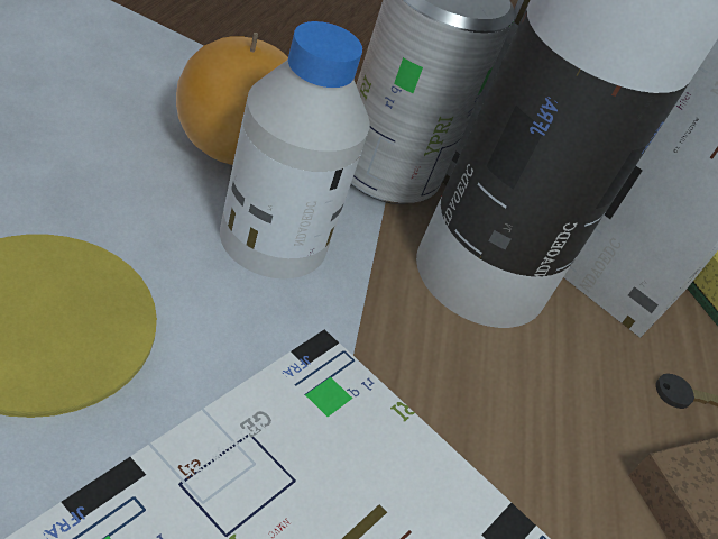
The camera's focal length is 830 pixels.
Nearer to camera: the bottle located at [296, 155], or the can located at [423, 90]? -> the bottle
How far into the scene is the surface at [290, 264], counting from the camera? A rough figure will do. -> 41 cm
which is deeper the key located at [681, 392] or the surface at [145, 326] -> the key located at [681, 392]
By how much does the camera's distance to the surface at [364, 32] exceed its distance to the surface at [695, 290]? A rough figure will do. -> 153 cm
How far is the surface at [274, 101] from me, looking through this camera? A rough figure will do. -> 36 cm
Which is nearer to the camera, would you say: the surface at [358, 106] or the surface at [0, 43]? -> the surface at [358, 106]
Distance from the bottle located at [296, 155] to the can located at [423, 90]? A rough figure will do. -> 9 cm
